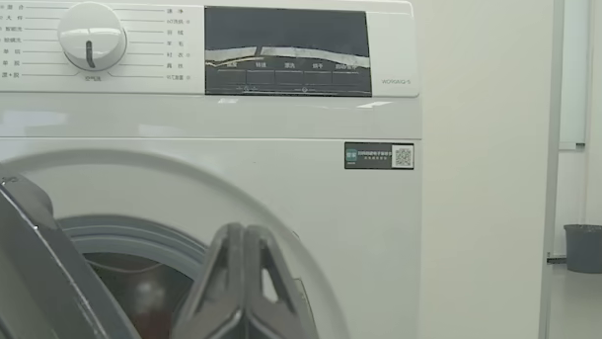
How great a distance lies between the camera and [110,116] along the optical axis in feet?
1.243

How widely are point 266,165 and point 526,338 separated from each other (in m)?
0.982

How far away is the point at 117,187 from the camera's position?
0.381 m

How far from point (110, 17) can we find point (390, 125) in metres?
0.255

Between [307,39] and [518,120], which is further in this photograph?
[518,120]

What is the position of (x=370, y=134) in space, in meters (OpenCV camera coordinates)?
(0.060, -0.030, 0.434)

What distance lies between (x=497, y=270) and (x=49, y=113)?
3.357 ft

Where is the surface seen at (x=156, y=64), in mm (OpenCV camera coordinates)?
(-120, -87, 392)

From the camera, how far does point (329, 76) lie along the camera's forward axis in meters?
0.422

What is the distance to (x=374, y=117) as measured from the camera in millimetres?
433

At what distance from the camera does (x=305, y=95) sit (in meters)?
0.416

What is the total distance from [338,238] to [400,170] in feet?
0.267

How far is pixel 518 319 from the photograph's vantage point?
3.724 ft

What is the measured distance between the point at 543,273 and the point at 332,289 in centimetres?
88.5

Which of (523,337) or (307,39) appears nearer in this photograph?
(307,39)

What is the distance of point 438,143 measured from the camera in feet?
3.512

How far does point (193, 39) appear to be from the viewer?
1.315 ft

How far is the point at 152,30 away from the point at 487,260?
0.952 m

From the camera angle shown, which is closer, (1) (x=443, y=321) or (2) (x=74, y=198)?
(2) (x=74, y=198)

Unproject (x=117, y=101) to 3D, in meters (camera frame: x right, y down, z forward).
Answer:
(-0.149, -0.056, 0.382)

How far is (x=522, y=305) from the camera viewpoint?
1.136 metres
